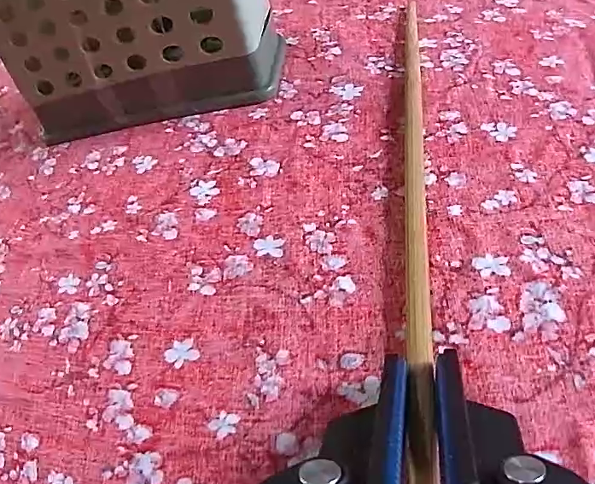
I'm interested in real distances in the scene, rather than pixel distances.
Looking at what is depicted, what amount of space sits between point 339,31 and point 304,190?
11.6cm

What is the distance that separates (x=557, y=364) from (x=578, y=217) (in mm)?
54

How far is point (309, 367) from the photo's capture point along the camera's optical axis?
0.140m

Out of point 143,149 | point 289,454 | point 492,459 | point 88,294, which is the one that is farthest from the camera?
point 143,149

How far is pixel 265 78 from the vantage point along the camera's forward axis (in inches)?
8.94

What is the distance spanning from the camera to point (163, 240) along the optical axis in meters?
0.185

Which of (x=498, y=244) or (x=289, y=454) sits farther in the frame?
(x=498, y=244)

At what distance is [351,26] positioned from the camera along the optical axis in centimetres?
25.8

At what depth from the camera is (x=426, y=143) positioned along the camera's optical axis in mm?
187

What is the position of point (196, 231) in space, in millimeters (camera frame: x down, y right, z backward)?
(-4, -36, -184)

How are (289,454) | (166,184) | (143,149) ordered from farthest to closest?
(143,149), (166,184), (289,454)

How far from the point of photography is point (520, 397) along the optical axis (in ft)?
0.389

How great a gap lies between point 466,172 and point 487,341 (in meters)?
0.066

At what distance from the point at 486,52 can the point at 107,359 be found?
201 millimetres

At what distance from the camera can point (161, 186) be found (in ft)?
0.674

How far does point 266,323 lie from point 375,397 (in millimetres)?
39

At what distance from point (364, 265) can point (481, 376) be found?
4.9 cm

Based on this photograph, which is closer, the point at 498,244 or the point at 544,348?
the point at 544,348

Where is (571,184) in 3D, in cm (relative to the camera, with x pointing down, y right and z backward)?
(-1.9, 9.1, -15.8)

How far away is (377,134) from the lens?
0.196 metres

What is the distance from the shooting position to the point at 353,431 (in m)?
0.094

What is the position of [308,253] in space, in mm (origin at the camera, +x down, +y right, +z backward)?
(4, 3, -165)

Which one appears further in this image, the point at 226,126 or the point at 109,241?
the point at 226,126
